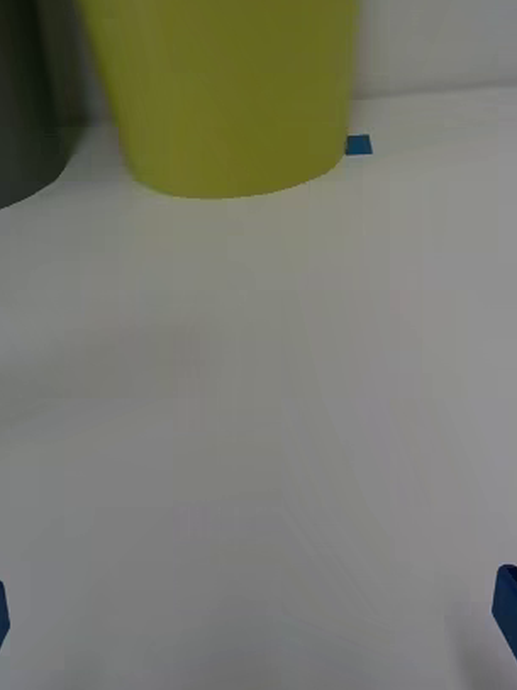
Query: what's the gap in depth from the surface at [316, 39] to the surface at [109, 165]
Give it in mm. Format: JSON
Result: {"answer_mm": 110}
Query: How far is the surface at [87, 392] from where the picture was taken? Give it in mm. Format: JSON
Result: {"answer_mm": 284}
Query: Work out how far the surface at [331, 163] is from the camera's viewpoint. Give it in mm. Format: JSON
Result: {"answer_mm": 455}
